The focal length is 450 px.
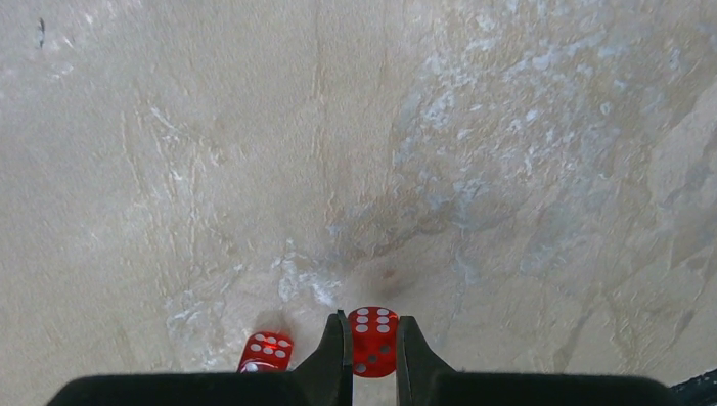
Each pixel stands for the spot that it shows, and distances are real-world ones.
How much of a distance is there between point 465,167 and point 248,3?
0.09 meters

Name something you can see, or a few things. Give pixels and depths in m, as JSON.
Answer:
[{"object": "worktop", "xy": [454, 119], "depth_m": 0.155}, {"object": "red die", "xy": [373, 346], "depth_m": 0.138}]

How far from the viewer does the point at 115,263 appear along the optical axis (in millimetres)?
171

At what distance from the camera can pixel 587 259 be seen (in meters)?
0.17

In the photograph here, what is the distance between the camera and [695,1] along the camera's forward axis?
14.4cm

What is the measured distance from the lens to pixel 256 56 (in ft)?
0.49

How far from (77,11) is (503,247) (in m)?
0.17

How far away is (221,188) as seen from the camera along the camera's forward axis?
0.16m

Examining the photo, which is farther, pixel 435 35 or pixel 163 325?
pixel 163 325

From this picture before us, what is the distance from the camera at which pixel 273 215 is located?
0.543ft

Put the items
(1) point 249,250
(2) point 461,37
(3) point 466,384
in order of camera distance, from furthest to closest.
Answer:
1. (1) point 249,250
2. (2) point 461,37
3. (3) point 466,384

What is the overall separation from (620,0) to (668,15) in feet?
0.06

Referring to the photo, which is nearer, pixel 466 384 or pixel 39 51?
pixel 466 384

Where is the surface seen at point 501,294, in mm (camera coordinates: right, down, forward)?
(57, 36, 173)

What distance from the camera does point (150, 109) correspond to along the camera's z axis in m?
0.16

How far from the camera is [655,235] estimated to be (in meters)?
0.17

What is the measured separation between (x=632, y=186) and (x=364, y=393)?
0.14 metres

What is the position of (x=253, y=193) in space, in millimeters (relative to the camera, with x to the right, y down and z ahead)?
(-38, -3, 163)
